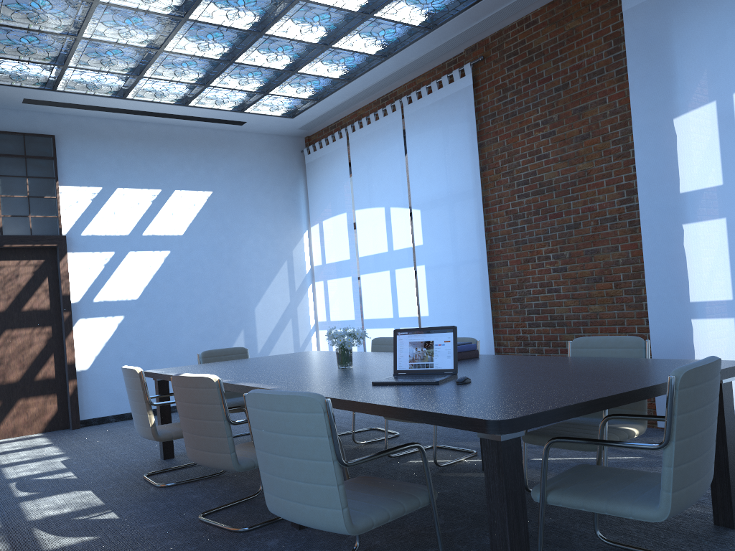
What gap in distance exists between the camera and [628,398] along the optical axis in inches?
100

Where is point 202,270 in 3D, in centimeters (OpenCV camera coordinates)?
(-235, -43, 906)

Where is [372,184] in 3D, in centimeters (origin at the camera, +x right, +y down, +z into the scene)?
(7, -157, 852)

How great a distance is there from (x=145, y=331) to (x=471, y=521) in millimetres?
6229

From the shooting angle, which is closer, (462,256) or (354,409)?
(354,409)

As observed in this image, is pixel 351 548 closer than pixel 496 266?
Yes

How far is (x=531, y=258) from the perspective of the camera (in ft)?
21.2

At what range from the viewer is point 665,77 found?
16.7 feet

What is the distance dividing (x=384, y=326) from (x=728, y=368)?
224 inches

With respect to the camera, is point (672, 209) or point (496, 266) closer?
point (672, 209)

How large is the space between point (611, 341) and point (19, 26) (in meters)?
5.71

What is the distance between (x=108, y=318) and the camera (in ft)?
27.3

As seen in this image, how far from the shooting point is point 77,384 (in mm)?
7981

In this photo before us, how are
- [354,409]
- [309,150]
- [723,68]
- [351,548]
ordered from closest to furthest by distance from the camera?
[354,409] → [351,548] → [723,68] → [309,150]

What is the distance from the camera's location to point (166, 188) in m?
8.83

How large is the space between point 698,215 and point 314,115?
18.4 feet

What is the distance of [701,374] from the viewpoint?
2.39m

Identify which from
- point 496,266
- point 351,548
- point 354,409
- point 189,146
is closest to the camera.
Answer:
point 354,409

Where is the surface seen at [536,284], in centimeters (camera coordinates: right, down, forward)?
(171, -17, 642)

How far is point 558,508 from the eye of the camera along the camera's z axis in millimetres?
3628

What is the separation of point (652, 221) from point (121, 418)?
22.1 feet

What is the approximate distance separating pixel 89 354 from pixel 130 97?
3.27 metres

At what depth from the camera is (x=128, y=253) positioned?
335 inches
